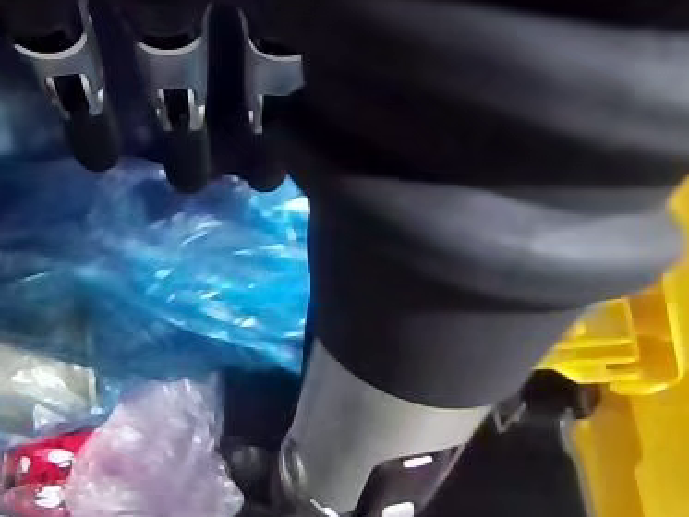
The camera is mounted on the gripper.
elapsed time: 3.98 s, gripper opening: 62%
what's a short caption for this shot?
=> robot gripper over shiny plastic-wrapped items
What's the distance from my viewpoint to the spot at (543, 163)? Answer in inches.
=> 2.6 inches
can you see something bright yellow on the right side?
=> yes, there's bright yellow plastic along the right edge.
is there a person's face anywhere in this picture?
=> no, no face
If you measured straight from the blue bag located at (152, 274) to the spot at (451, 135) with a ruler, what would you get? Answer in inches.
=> 8.8 inches
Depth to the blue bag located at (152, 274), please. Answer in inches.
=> 10.3 inches
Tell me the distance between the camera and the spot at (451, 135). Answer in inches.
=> 2.5 inches
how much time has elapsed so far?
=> 3.98 s
